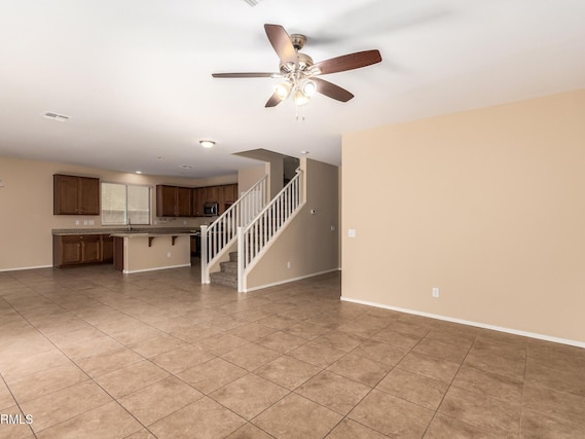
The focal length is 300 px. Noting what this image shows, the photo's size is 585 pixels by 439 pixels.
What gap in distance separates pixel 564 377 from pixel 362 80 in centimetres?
314

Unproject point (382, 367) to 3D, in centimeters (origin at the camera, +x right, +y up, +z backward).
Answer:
(79, -130, -265)

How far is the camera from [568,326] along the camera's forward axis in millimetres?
3196

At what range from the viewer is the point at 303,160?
6523 mm

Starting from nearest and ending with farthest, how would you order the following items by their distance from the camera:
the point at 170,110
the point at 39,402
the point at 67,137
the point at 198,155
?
the point at 39,402 < the point at 170,110 < the point at 67,137 < the point at 198,155

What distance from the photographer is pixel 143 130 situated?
4.67 metres

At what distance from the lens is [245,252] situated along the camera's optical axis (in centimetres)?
543

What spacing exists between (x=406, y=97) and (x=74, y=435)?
13.2 ft

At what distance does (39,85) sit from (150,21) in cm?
194

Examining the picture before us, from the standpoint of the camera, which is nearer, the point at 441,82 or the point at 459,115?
the point at 441,82

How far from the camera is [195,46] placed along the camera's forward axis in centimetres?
241

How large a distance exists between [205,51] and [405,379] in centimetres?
316

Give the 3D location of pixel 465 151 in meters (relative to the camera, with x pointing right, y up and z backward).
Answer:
(2.15, 0.84, -3.77)

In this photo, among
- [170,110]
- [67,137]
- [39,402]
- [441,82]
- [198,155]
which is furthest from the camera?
[198,155]

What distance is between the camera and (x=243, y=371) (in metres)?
2.55

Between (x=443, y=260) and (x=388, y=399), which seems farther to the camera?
(x=443, y=260)

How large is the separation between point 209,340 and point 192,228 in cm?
798

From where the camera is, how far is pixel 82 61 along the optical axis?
2.62m

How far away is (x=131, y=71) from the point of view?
2.81m

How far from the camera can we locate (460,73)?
9.24ft

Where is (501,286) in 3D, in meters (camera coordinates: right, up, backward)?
(2.44, -0.78, -3.54)

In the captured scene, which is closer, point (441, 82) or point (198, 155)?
point (441, 82)

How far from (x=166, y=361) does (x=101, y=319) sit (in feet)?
5.65
